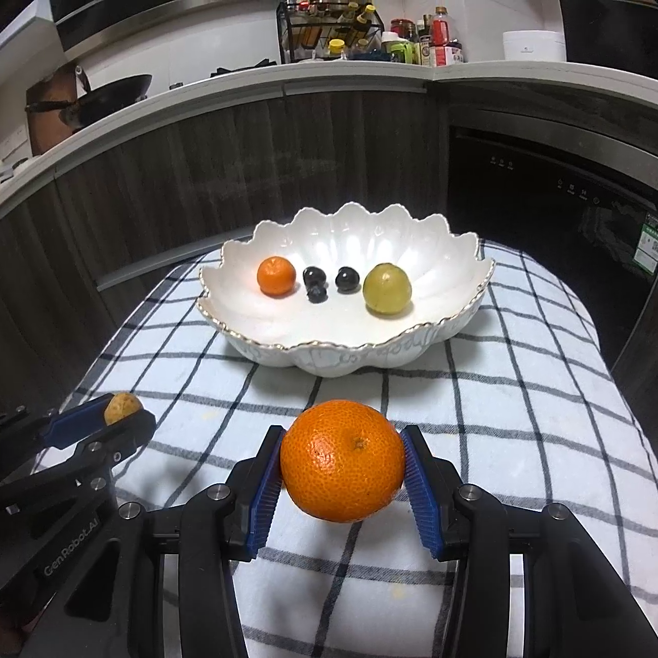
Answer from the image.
The width across the yellow-green fruit at pixel <387, 289> works out to 5 cm.
The camera sees the bowl at a depth of 39 cm.
The 3D distance between the yellow-green fruit at pixel <387, 289> and the bowl at pixel <317, 241> comes to 16 cm.
Looking through the camera, the yellow-green fruit at pixel <387, 289> is about 29 cm away.
